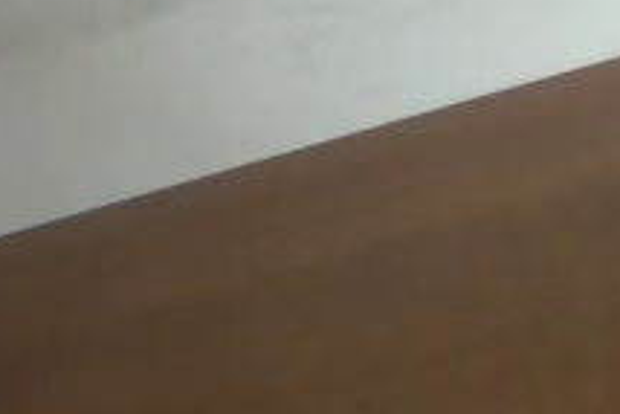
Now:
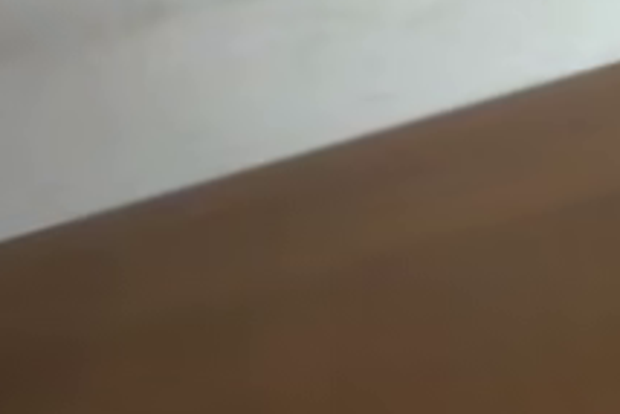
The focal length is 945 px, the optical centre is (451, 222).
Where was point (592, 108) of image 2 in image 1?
[590, 102]
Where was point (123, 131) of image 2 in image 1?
[119, 128]
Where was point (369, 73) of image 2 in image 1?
[366, 69]
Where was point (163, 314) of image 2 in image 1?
[155, 305]
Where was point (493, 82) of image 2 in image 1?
[492, 79]
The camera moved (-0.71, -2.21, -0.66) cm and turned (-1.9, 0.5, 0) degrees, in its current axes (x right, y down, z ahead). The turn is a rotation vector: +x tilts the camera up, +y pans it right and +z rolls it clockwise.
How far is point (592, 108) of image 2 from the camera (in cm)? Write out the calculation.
Same point in image 1: (590, 102)
Lens distortion: small
Corrected for the turn = (590, 102) rotated by (1.9, -0.5, 0) degrees = (582, 70)
Disparity in y = 70 - 108 = -38 px
Pixels from centre = 70 - 222 = -152 px
Depth = (focal length * move down - pixels from centre * move ahead) / disparity = (945 * (-2.21) - (-152) * (-0.66)) / (-38) = (-2088.45 - 100.32) / (-38) = -2188.77 / (-38) = 57.6 cm
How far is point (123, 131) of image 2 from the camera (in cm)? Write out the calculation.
Same point in image 1: (119, 128)
Lens distortion: small
Corrected for the turn = (119, 128) rotated by (1.9, -0.5, 0) degrees = (108, 96)
Disparity in y = 96 - 131 = -35 px
Pixels from centre = 96 - 222 = -126 px
Depth = (focal length * move down - pixels from centre * move ahead) / disparity = (945 * (-2.21) - (-126) * (-0.66)) / (-35) = (-2088.45 - 83.16) / (-35) = -2171.61 / (-35) = 62.0 cm
